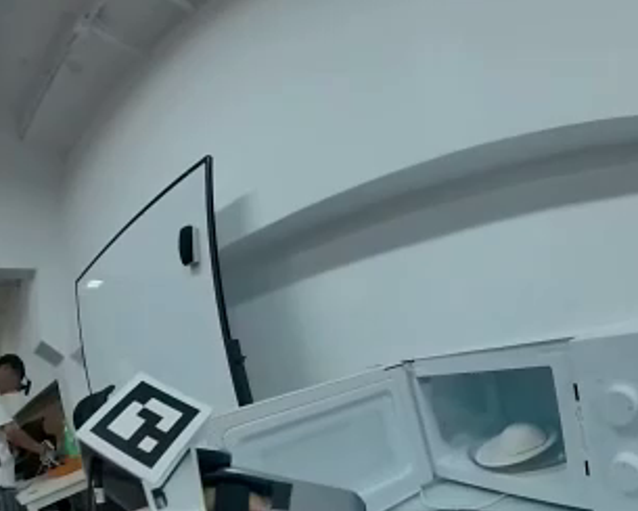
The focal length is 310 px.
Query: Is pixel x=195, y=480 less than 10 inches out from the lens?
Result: Yes.
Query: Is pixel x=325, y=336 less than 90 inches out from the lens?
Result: Yes.
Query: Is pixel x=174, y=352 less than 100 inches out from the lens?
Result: Yes.
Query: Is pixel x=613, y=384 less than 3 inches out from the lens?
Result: No.
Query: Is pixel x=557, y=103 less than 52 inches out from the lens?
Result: Yes.
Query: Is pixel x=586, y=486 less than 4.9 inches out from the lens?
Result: No.
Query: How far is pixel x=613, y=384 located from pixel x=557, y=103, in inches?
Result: 30.1 inches.
